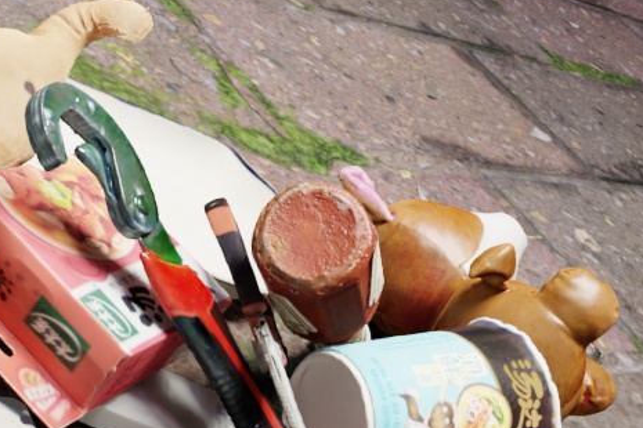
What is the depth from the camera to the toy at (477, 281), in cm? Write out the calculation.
Edge pixels: (338, 177), (619, 309)
Real size across the view ≈ 19.6 cm
Size in pixels = sqrt((619 - 338)^2 + (309 - 177)^2) = 310 px
Focal length ≈ 1270 px
Distance from the camera = focal length * real size / size in pixels = 1270 * 19.6 / 310 = 80.3 cm
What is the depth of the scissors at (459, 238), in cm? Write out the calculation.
Edge pixels: (380, 300), (616, 315)
Real size across the view ≈ 18.0 cm
Size in pixels = sqrt((616 - 380)^2 + (315 - 300)^2) = 236 px
Distance from the camera = focal length * real size / size in pixels = 1270 * 18.0 / 236 = 96.9 cm
